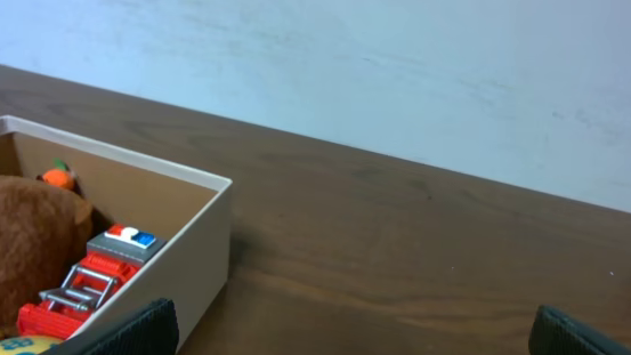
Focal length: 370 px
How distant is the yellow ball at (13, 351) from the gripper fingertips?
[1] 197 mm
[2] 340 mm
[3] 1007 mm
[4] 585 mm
[1]
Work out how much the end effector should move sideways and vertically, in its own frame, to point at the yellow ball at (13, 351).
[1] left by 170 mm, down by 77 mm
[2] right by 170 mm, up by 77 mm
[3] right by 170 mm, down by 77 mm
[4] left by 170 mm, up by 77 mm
[1]
